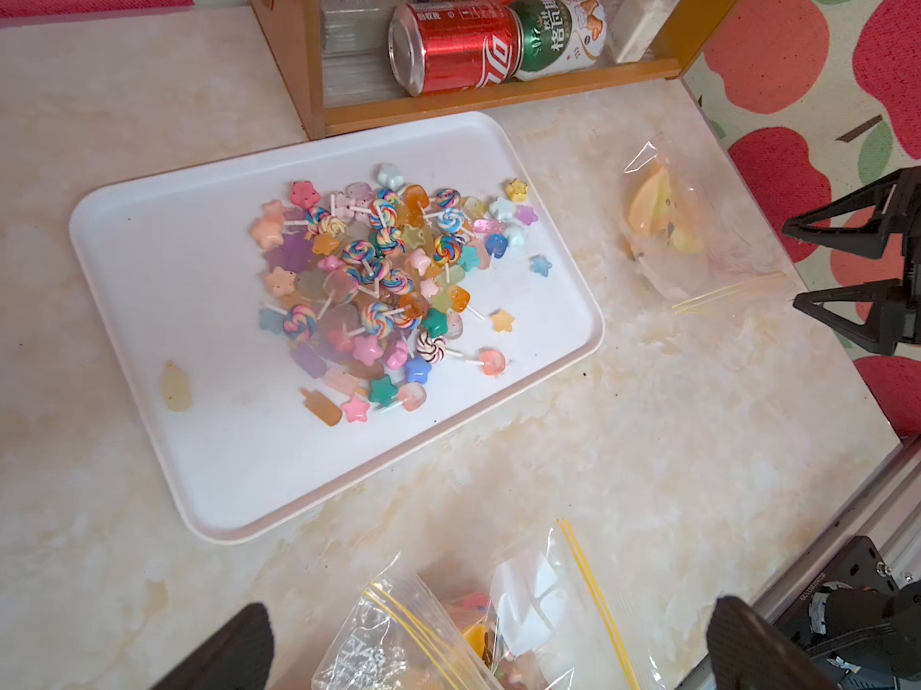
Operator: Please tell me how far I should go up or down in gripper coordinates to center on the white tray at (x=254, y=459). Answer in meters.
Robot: down: 0.106m
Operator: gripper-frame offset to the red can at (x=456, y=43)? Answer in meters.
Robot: left: 0.025m, up: 0.161m and forward: 0.405m
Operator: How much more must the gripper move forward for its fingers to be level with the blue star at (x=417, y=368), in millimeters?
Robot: about 264mm
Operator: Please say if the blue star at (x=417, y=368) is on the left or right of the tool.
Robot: left
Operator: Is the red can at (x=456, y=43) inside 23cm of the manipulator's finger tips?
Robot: nope
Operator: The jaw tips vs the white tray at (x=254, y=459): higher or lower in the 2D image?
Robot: lower
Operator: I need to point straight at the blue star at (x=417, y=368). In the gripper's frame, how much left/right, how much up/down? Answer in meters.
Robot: left: 0.056m and down: 0.071m
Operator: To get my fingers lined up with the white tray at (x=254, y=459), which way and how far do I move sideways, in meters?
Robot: left: 0.168m
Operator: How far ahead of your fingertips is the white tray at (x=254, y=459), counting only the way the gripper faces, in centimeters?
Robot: about 19.4cm
